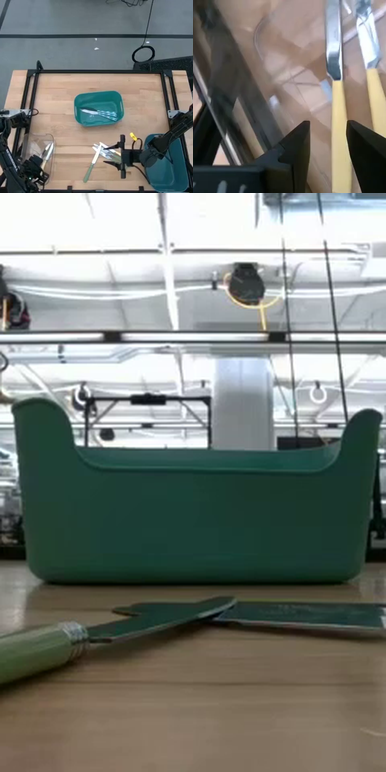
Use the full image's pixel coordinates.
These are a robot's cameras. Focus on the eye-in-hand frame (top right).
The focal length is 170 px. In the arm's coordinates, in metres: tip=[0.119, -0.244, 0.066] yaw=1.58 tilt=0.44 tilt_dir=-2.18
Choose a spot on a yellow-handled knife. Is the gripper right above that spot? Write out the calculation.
Yellow-handled knife: at (337, 116)
Where the gripper would land: (349, 109)
Error right in the image ≈ -0.011 m
Error up in the image ≈ -0.006 m
Image right, in the arm's axes = (cos(yaw), sin(yaw)) = (cos(1.58), sin(1.58)) = (-0.009, 1.000)
Image up, in the arm's axes = (-sin(yaw), cos(yaw)) = (-1.000, -0.009)
Move = error right × image right + error up × image up = -0.011 × (-0.009, 1.000) + (-0.006) × (-1.000, -0.009) = (0.006, -0.011) m
New position = tip + move = (0.119, -0.244) + (0.006, -0.011) = (0.125, -0.255) m
Length of the move = √(0.006² + (-0.011)²) = 0.013 m
Lined up (within 0.02 m)? 0.013 < 0.02, so yes
